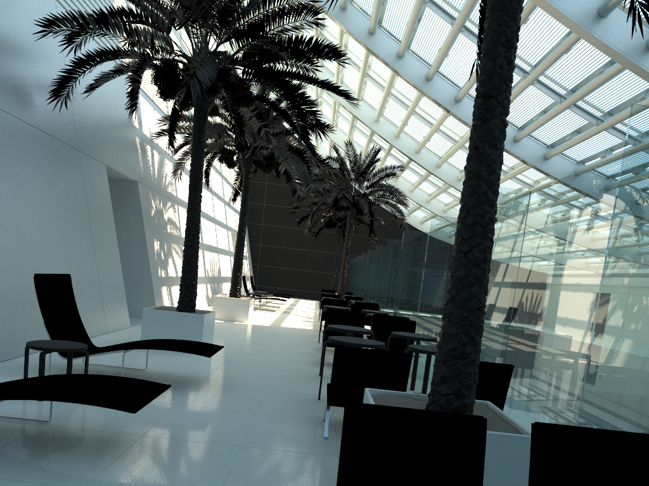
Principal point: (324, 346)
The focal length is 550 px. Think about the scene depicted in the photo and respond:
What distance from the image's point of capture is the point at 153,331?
9.00m

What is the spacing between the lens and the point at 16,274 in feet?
24.1

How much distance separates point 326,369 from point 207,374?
2.22 metres

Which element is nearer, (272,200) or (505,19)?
(505,19)

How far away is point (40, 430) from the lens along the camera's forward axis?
14.6 feet

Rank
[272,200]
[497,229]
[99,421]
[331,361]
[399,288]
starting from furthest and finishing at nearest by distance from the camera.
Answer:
[272,200] → [399,288] → [331,361] → [497,229] → [99,421]

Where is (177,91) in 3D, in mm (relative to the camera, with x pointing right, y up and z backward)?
(-2319, 4024, -8733)

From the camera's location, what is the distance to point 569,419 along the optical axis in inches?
179

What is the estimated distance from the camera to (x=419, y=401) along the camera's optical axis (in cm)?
418

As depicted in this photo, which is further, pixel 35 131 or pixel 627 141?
pixel 35 131

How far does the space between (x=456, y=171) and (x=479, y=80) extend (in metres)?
18.3

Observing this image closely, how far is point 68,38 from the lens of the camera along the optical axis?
28.6 ft

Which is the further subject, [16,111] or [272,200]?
[272,200]

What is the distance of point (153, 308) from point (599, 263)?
7.21 meters

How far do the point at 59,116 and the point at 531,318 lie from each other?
821cm

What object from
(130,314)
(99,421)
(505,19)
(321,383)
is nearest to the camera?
(505,19)

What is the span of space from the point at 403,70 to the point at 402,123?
4.37m

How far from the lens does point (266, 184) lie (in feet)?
109

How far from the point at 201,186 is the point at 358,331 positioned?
384cm

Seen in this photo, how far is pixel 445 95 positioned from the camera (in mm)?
14750

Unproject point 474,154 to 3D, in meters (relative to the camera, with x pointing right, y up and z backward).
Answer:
(1.01, 1.28, -3.71)

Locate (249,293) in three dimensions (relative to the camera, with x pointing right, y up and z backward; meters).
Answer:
(-3.00, 2.07, -22.05)

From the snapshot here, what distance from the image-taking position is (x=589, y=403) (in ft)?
11.1
